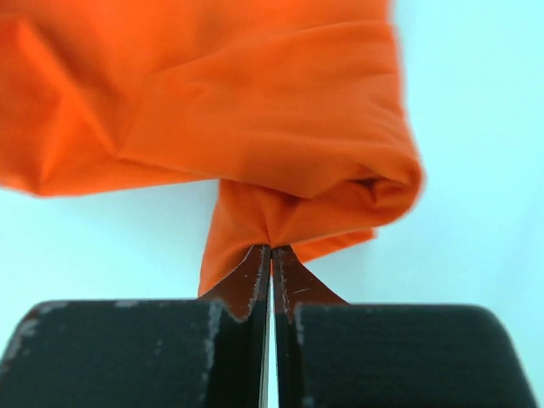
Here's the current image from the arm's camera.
- is there an orange t-shirt here
Return a boolean.
- True
- depth from camera for pixel (331,147)
Roughly is fine.
- 14 centimeters
